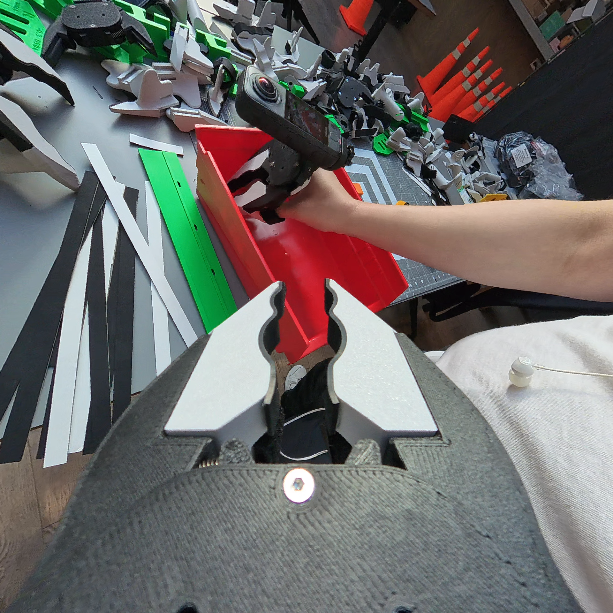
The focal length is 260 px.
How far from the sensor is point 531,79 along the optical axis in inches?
93.52

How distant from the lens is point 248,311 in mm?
107

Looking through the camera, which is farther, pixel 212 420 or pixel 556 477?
pixel 556 477

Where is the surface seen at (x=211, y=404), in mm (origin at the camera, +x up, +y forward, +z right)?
(-27, 70, -26)

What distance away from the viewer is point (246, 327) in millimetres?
98

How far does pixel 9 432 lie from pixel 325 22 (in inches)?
154.87

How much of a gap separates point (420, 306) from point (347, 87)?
1.589m

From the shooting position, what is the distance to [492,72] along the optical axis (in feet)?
10.114

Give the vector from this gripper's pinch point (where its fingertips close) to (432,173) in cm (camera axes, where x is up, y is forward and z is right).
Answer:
(37.8, 60.6, 37.2)

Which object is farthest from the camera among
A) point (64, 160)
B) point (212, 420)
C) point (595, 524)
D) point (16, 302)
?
point (64, 160)

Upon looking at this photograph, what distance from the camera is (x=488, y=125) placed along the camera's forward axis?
105.85 inches

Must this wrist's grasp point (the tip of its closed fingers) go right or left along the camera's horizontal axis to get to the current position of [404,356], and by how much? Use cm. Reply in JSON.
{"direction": "right", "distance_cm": 3.3}

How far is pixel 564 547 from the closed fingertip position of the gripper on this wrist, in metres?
0.225

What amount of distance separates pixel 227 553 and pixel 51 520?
44.58 inches

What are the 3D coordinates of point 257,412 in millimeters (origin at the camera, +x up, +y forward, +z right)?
(-29, 69, -13)

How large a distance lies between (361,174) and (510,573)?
68.6 centimetres

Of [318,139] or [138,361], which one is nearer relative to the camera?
[318,139]

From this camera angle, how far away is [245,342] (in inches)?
3.57

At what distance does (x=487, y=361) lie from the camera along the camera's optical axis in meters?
0.261

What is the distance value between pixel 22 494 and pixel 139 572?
112.2 centimetres

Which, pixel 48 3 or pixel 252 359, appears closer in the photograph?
pixel 252 359

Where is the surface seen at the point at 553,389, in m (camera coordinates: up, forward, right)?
(-0.068, 0.212, 0.203)

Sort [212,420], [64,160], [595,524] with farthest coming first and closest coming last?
[64,160] → [595,524] → [212,420]

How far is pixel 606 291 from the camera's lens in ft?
0.857

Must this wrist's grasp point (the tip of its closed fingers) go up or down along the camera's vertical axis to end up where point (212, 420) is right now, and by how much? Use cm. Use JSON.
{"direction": "down", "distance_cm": 4.4}

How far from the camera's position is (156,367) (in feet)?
0.938

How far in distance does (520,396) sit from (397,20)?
223.86 inches
